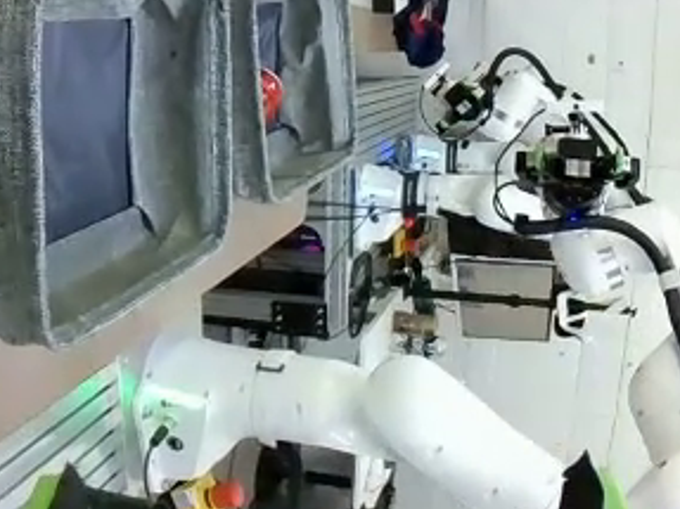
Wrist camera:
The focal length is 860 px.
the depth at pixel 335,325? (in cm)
It's about 216.4 cm away.
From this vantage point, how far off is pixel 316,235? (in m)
2.083 m from the camera.
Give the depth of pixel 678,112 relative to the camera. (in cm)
Depth: 332.8 cm.
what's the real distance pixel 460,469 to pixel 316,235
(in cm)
Close to 118.9 cm.
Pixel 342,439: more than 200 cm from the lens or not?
Nope
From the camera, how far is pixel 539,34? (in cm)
Estimated at 343.0 cm.
